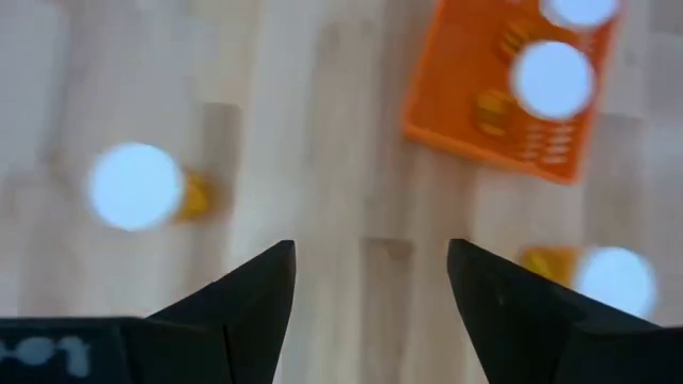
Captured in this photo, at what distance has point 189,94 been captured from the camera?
0.801 ft

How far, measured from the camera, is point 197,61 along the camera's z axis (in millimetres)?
246

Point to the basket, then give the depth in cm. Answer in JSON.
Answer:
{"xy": [501, 101], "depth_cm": 26.1}

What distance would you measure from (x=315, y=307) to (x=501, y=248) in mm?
143

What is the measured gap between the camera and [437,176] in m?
0.256

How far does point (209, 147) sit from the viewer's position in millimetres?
243

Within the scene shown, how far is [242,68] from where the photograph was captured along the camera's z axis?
24.9 centimetres

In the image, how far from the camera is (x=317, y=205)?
24.7 centimetres

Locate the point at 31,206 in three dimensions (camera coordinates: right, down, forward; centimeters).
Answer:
(-21.0, 0.8, 22.9)

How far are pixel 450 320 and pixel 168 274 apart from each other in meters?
0.201

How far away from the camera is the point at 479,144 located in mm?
259

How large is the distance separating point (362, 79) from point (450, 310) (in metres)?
0.181

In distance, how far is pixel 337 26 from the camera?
0.258m

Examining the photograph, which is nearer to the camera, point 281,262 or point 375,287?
point 281,262

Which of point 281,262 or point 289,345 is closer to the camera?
point 281,262

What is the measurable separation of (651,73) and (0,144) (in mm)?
488

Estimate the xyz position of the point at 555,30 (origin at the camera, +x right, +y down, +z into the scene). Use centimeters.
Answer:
(14.4, -11.3, 23.4)

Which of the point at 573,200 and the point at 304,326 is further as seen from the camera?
the point at 573,200
